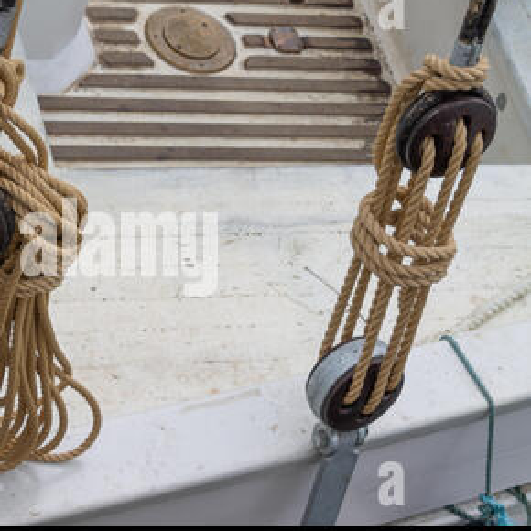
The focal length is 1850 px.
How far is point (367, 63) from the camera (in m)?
3.209
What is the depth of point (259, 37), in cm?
319.3
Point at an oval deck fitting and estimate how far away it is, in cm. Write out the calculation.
Pixel: (191, 41)
Opposite edges: (147, 22), (235, 57)
Size in the image = sqrt((235 - 147)^2 + (57 - 22)^2) = 95 px
Actual size ≈ 16.0 cm
Depth = focal length * actual size / size in the image = 1850 * 16.0 / 95 = 311.6 cm
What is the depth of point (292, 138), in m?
3.009
